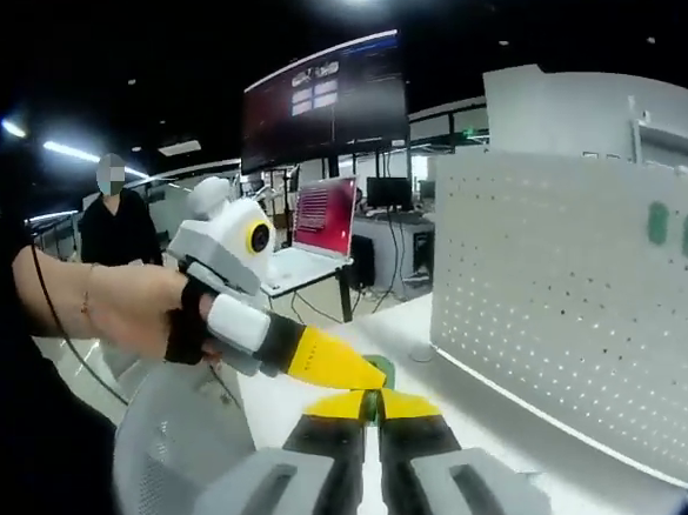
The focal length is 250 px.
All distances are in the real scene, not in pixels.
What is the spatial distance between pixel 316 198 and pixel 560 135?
2579mm

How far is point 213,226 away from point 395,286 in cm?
252.9

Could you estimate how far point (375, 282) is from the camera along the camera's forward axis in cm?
276.8

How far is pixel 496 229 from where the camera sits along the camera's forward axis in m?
0.298

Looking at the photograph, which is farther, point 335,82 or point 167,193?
point 167,193

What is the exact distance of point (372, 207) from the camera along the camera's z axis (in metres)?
3.008

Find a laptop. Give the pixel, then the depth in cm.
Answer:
(325, 220), 79.1 cm

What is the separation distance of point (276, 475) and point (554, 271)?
0.331m

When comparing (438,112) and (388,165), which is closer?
(438,112)

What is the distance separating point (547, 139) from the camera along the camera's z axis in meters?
1.701

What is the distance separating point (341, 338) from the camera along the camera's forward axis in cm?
54.5

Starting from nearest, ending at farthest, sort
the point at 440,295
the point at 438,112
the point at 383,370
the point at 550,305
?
the point at 383,370 < the point at 550,305 < the point at 440,295 < the point at 438,112

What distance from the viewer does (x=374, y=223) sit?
2.667 metres

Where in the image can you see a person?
[113,220]

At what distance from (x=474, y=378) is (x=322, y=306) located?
1.965 meters

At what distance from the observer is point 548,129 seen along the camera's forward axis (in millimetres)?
1654

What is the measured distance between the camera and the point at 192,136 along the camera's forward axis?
409.7cm

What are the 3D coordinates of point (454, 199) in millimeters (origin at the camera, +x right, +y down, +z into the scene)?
(172, -95, 359)

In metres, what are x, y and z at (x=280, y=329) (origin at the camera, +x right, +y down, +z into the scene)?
(-0.031, 0.034, 0.114)
